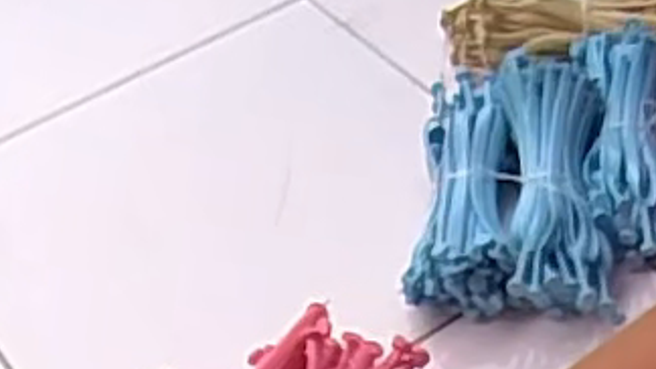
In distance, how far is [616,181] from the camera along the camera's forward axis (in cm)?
84.0

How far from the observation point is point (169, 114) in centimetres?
103.1

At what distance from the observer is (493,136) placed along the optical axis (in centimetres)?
88.8

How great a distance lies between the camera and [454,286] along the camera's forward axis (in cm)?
79.8

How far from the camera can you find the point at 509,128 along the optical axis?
891mm

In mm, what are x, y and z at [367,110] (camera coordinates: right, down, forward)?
(33, -61, 1038)

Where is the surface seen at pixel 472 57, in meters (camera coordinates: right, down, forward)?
(0.116, -0.102, 0.996)

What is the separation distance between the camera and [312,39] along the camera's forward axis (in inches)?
41.24

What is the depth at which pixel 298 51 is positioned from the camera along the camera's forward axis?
1038 mm

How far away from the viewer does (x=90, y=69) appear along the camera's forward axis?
1.37 metres

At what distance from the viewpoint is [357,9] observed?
1.09 meters

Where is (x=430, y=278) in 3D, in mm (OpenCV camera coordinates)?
(66, 61, 799)
